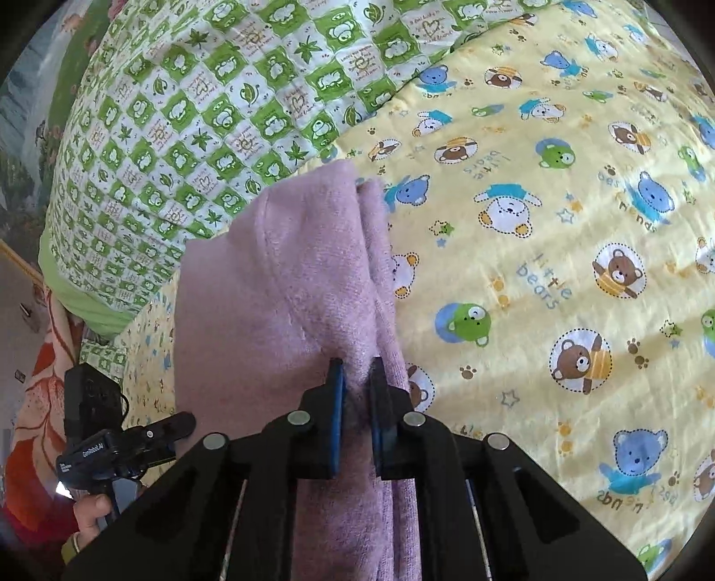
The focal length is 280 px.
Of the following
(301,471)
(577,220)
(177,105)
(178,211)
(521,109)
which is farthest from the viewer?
(178,211)

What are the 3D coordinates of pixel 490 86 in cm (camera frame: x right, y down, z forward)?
(10.9, -16.9, 15.4)

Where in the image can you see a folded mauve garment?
(286, 286)

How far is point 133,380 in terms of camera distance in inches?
17.35

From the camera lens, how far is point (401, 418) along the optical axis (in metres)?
0.080

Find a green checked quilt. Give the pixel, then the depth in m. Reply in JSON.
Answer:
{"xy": [214, 112], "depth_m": 0.219}

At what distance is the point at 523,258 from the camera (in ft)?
0.373

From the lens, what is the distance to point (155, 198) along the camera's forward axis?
0.288m

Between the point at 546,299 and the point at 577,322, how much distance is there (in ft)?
0.062

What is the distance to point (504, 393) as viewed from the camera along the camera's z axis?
10.3cm

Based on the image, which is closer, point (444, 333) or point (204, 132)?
point (444, 333)

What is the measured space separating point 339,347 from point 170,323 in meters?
0.374

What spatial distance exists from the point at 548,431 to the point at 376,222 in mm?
148

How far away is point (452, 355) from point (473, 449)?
0.059m

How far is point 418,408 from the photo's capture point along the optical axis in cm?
12.7

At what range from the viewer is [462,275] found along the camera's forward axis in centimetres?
13.1

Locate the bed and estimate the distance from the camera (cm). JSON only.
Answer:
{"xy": [559, 214], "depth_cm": 10.5}

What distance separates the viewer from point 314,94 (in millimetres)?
213

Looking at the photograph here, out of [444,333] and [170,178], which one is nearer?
[444,333]

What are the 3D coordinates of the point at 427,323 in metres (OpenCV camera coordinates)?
(0.037, 0.014, 0.137)
